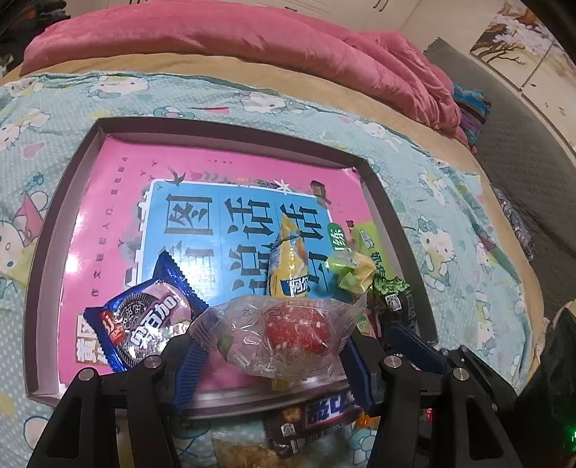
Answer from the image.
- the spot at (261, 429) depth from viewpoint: 12 centimeters
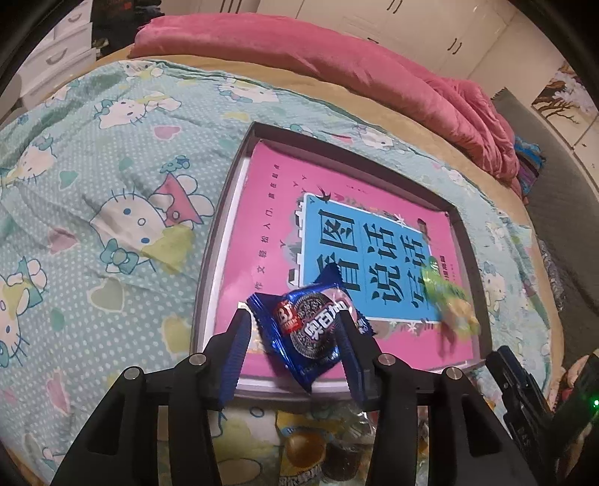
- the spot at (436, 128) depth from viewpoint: 52 centimeters
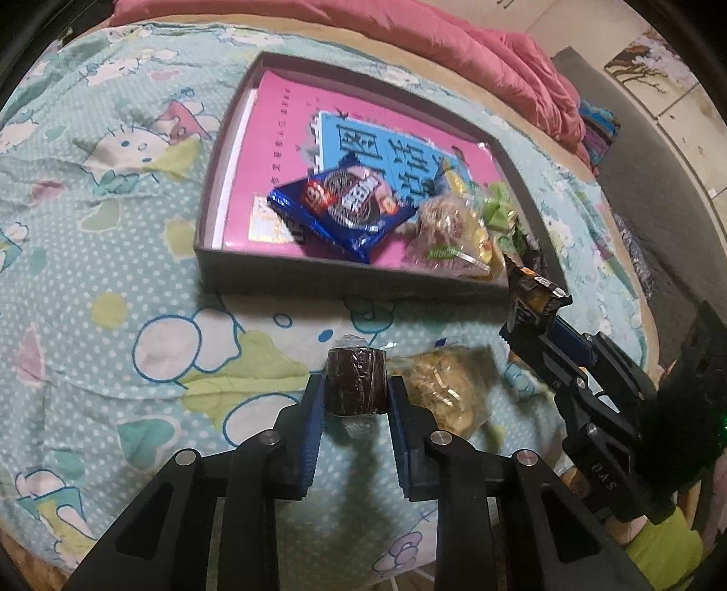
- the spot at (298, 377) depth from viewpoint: 13 centimeters
